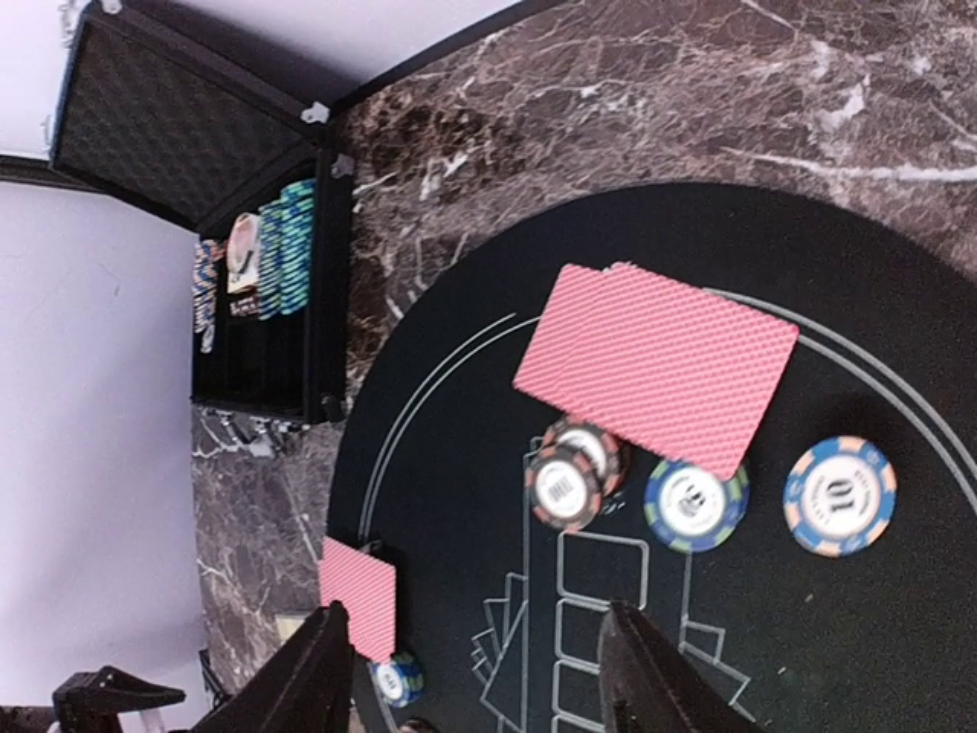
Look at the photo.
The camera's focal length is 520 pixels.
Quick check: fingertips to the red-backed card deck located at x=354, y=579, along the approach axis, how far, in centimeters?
17.9cm.
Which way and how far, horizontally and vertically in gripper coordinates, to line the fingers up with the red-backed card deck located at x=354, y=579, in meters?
Left: 0.085m, then down: 0.192m.
